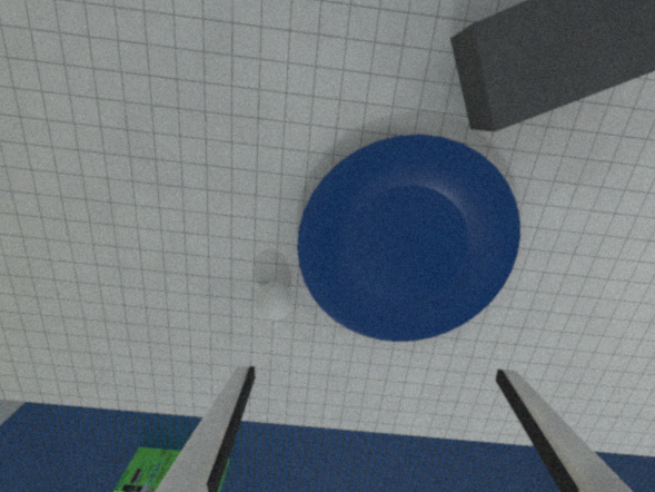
### I'm trying to figure out if the plate at <408, 237> or the point at <304, 66> is closer to the camera. Which?
point at <304, 66>

### Find the depth of the box at <563, 47>. Use metres. Number only.
0.237

### the depth at the point at <484, 489> (metres)? Number only.
1.715

